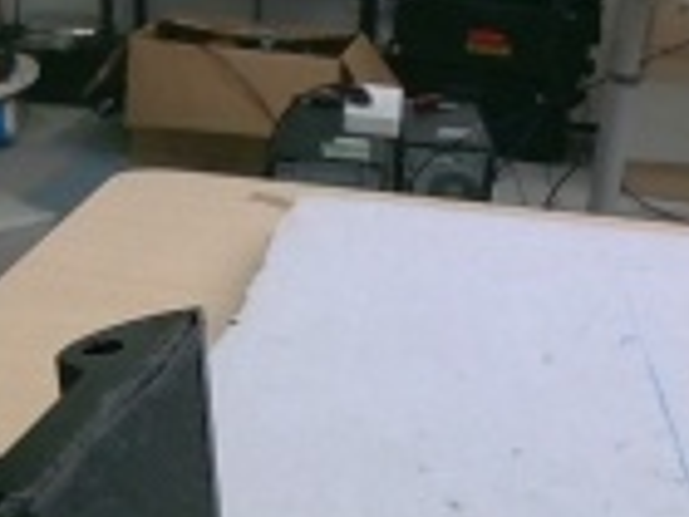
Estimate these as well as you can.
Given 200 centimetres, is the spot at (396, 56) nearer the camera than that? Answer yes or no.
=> no
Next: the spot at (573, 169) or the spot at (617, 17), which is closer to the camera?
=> the spot at (617, 17)
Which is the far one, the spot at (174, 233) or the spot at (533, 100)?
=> the spot at (533, 100)
